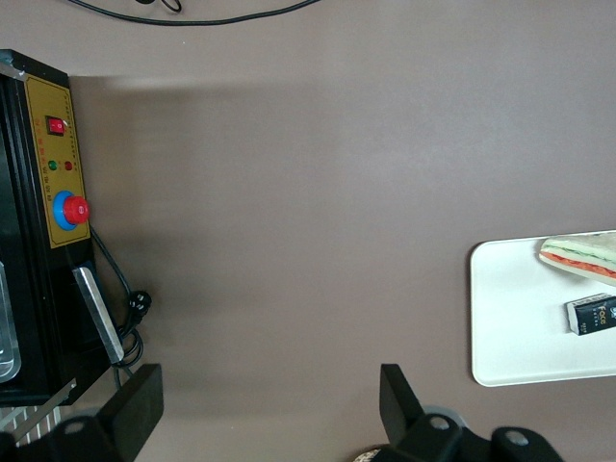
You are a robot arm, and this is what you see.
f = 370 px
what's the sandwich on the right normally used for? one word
Eating
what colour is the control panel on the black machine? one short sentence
The control panel is yellow.
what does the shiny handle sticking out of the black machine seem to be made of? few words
Silver-coloured metal
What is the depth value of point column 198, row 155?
Somewhere near 56.7 centimetres.
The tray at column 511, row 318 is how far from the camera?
It's 62.6 centimetres away.
